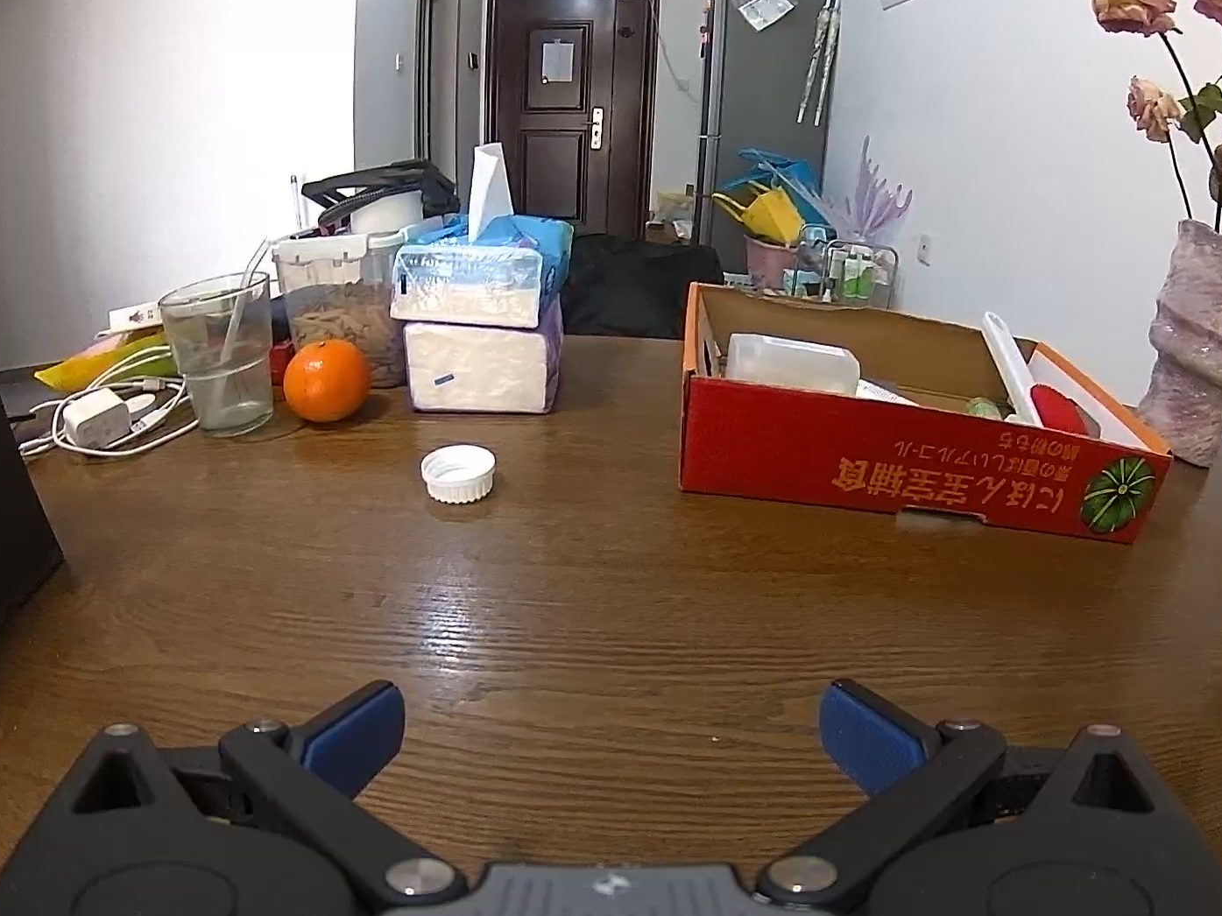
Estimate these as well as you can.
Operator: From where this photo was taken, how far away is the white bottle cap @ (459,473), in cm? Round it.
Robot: 35
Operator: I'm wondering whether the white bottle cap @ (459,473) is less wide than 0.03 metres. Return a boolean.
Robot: false
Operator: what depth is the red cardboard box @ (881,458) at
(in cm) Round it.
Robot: 34
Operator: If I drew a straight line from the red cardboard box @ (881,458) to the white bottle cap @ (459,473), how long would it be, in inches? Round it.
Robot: 9
